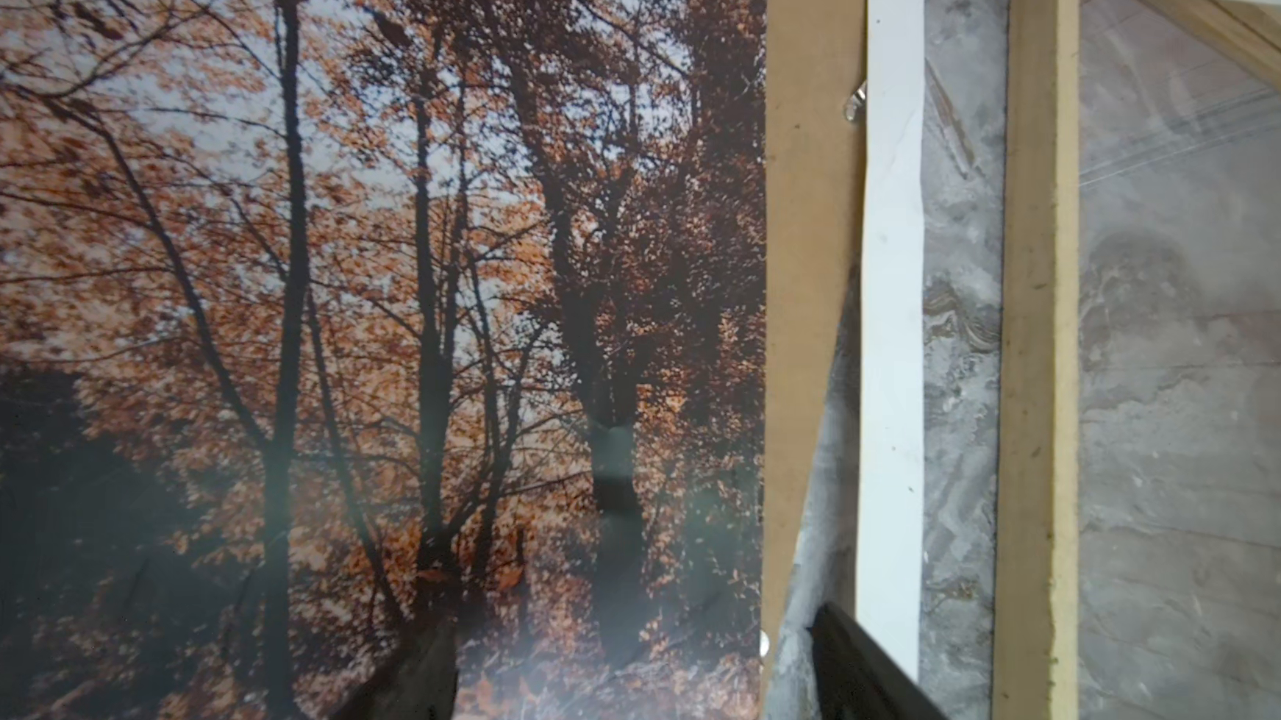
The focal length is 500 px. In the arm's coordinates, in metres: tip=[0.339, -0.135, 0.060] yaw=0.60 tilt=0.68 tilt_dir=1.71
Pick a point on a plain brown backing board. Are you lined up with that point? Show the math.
Plain brown backing board: pixel (804, 203)
Spot straight below the gripper: (573, 571)
Gap right in the picture ≈ 0.080 m
Gap up in the picture ≈ 0.109 m
Picture right, in the arm's axes = (cos(yaw), sin(yaw)) = (cos(0.60), sin(0.60)) = (0.825, 0.565)
Picture up, in the arm's axes = (-sin(yaw), cos(yaw)) = (-0.565, 0.825)
Move = gap right · picture right + gap up · picture up = 0.080 · (0.825, 0.565) + 0.109 · (-0.565, 0.825) = (0.004, 0.135) m
Goal = tip + move = (0.339, -0.135) + (0.004, 0.135) = (0.343, 0.000) m
Length of the move = √(0.004² + 0.135²) = 0.135 m
Lined up (within 0.02 m)? 0.135 ≥ 0.02, so no
